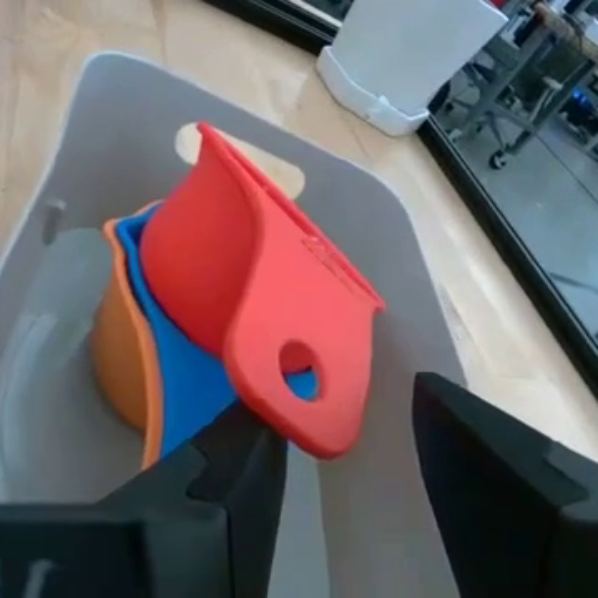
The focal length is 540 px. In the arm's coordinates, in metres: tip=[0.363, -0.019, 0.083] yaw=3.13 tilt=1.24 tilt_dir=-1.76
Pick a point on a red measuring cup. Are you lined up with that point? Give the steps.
Red measuring cup: pixel (258, 288)
Spot straight below the gripper: (349, 393)
Offset right in the image ≈ -0.026 m
Offset up in the image ≈ 0.009 m
Image right, in the arm's axes = (cos(yaw), sin(yaw)) = (cos(3.13), sin(3.13)) = (-1.000, 0.012)
Image up, in the arm's axes = (-sin(yaw), cos(yaw)) = (-0.012, -1.000)
Move = offset right * image right + offset up * image up = -0.026 * (-1.000, 0.012) + 0.009 * (-0.012, -1.000) = (0.026, -0.009) m
Target = tip + move = (0.363, -0.019) + (0.026, -0.009) = (0.389, -0.028) m
Distance to move = sqrt(0.026^2 + (-0.009)^2) = 0.028 m
Lined up (within 0.02 m)? 0.028 >= 0.02, so no
